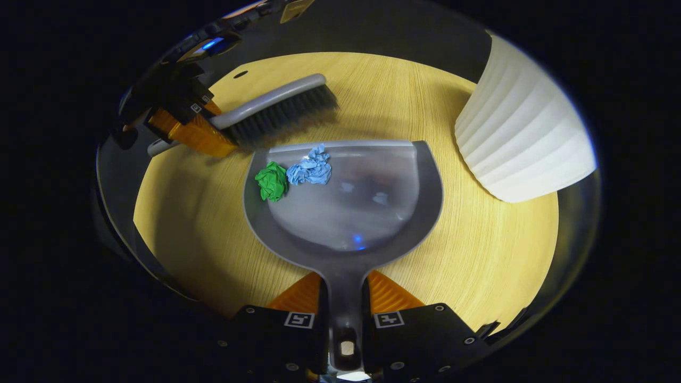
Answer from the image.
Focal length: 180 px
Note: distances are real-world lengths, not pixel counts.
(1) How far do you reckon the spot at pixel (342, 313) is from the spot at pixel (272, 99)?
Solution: Roughly 8.6 in in a straight line.
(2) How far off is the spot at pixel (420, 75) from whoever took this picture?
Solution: Somewhere near 9.9 in.
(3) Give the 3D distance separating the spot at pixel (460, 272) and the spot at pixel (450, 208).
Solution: That's roughly 3.4 in.
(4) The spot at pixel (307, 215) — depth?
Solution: 6.7 in, roughly.
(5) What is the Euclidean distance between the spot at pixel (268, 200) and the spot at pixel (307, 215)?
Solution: Around 1.9 in, point to point.
